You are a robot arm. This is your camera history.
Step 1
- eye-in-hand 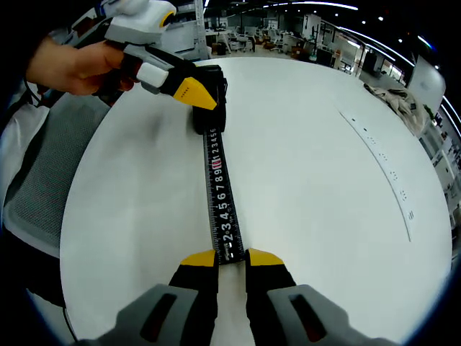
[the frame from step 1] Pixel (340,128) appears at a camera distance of 22cm.
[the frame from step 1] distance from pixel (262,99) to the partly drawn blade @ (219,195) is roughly 22cm
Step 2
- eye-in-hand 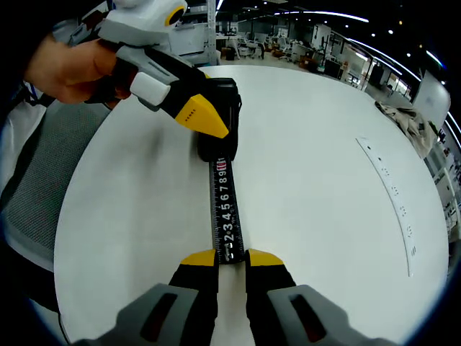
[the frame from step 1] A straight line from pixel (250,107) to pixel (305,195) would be 18cm long.
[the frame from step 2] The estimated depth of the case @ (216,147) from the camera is 17cm.
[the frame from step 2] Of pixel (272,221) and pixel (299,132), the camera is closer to pixel (272,221).
